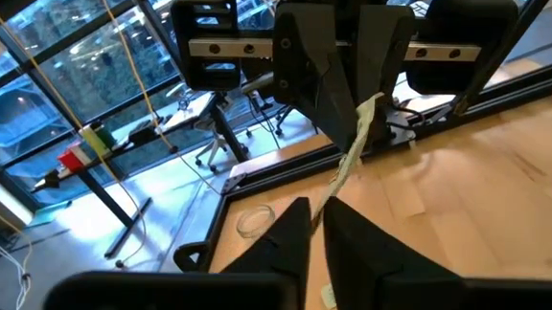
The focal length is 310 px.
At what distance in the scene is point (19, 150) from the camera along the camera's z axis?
12.614 feet

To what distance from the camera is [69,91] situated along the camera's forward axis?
3.440 metres

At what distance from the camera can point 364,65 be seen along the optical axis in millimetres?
165

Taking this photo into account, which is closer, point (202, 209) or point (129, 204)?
point (202, 209)

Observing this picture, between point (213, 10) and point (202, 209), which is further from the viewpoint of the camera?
point (202, 209)

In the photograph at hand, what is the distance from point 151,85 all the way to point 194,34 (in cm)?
351.9

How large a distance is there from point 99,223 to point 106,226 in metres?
0.203

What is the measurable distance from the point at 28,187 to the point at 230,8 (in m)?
5.121

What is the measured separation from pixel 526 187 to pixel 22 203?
5315 millimetres

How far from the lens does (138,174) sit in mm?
3907

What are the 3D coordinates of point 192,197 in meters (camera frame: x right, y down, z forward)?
(-0.769, 0.392, 2.850)

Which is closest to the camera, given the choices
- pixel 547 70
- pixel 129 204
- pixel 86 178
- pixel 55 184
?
pixel 547 70

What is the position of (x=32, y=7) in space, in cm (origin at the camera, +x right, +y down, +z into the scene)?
(-241.5, -146.6, 306.5)

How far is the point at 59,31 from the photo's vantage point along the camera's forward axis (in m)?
3.147

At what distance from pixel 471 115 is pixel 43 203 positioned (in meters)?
5.158

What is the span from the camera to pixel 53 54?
325.5cm

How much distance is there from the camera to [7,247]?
3.829 m

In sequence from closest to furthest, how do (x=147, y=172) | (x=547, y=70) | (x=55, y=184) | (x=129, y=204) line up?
(x=547, y=70)
(x=55, y=184)
(x=129, y=204)
(x=147, y=172)

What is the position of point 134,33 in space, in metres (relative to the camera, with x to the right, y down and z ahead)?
(-1.432, -1.238, 3.139)

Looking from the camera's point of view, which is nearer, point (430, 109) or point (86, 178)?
point (430, 109)

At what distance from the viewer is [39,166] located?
12.988 feet

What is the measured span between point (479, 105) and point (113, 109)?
3.721m

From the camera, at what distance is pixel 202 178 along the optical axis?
295.9 centimetres
